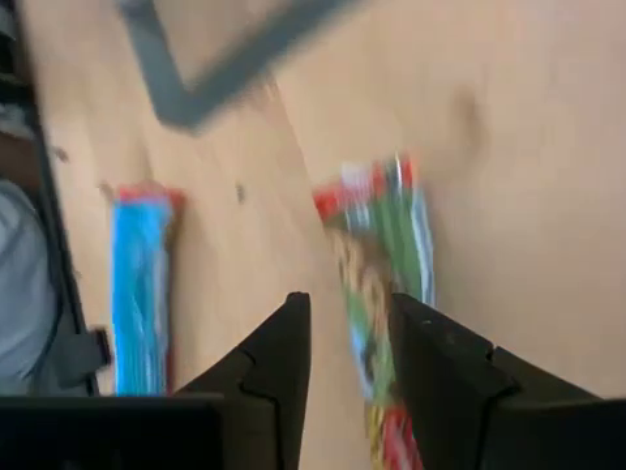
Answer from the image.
**Question:** please estimate depth for point 491,206
Use metres.
**Answer:** Roughly 0.154 metres.

**Question:** please estimate depth for point 76,225
Use metres.
**Answer:** Roughly 0.281 metres.

**Question:** please estimate depth for point 241,183
Use metres.
**Answer:** Roughly 0.212 metres.

**Question:** please estimate depth for point 226,269
Use metres.
**Answer:** Roughly 0.215 metres.

**Question:** please estimate depth for point 247,18
Use metres.
**Answer:** Roughly 0.212 metres.

**Question:** please estimate depth for point 295,259
Use metres.
**Answer:** Roughly 0.195 metres.

**Question:** the depth at point 509,379? Use metres.
**Answer:** 0.063 metres or so.

